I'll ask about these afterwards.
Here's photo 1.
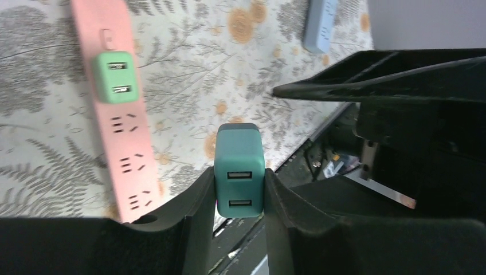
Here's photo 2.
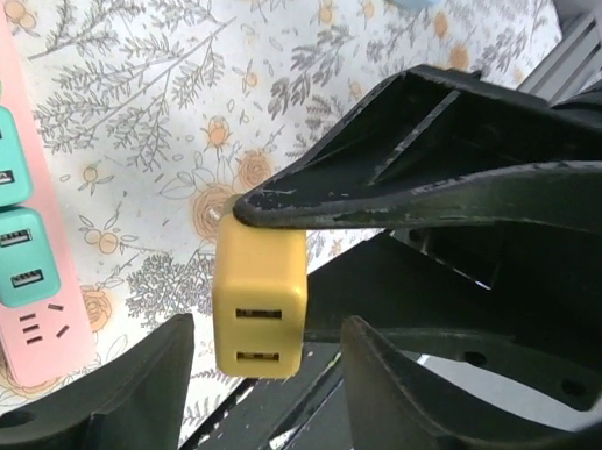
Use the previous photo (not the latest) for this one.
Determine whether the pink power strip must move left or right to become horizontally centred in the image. right
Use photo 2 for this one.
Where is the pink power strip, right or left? left
